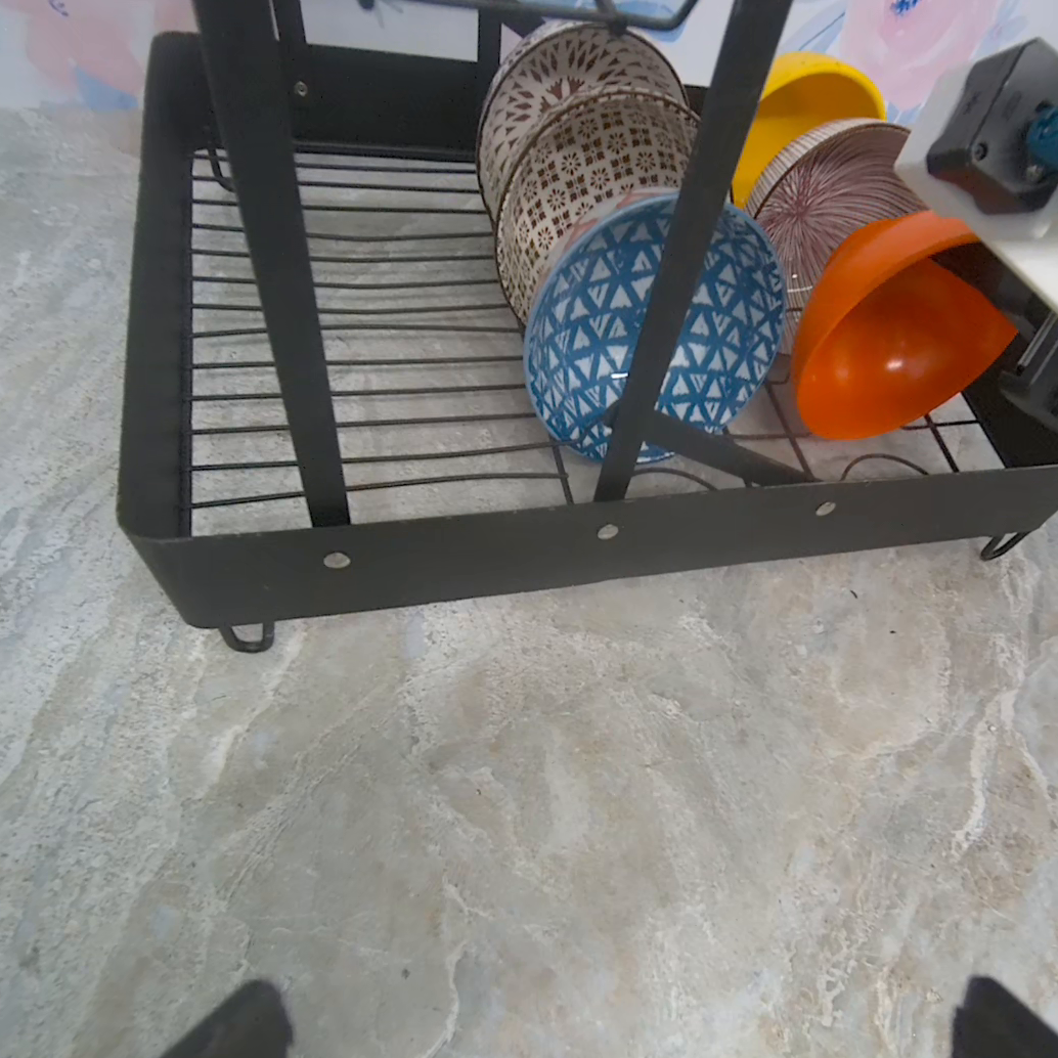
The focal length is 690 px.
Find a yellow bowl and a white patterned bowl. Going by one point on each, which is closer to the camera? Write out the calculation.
Yellow bowl: at (818, 91), depth ≈ 37.0 cm
White patterned bowl: at (572, 61), depth ≈ 31.9 cm
Depths: 31.9 < 37.0
Closer: white patterned bowl
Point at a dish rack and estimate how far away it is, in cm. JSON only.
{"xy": [388, 492], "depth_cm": 31.6}
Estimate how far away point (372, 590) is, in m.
0.254
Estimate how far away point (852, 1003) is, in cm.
25.6
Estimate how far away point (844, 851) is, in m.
0.283
